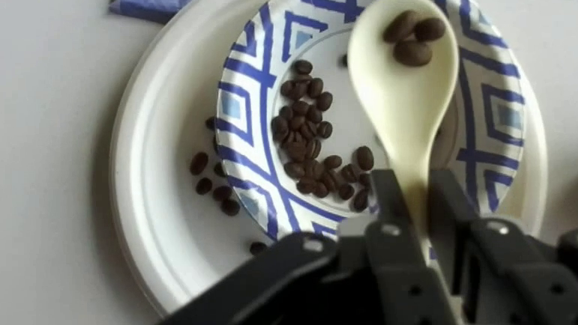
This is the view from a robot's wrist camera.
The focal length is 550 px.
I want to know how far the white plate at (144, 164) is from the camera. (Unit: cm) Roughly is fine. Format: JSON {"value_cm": 29}
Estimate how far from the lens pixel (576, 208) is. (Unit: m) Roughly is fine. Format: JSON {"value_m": 0.28}
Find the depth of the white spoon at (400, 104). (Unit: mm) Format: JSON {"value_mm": 168}
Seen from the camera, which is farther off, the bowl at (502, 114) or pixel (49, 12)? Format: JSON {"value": "pixel (49, 12)"}
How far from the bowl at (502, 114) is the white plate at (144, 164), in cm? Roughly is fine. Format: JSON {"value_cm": 18}
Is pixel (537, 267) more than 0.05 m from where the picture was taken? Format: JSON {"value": true}
